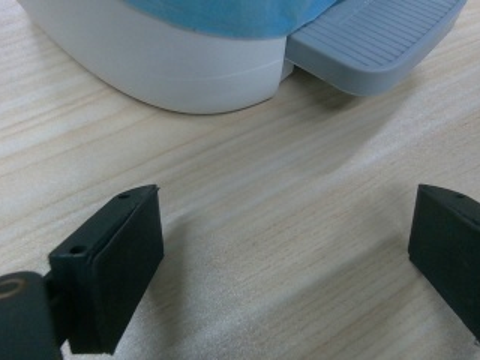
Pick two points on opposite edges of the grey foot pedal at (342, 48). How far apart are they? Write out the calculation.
Physical size ≈ 5.2 cm
Opposite edges: (287, 48), (432, 48)
Size in the image = 432 - 287 = 145 px
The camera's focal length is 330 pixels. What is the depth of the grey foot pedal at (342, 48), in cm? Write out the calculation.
Distance from the camera = focal length * physical size / size in the image = 330 * 5.2 / 145 = 11.8 cm
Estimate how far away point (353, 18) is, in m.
0.117
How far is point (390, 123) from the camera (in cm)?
13.6
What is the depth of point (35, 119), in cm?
13.2
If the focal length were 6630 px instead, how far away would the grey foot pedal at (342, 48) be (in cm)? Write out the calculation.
Distance from the camera = focal length * physical size / size in the image = 6630 * 5.2 / 145 = 237.8 cm
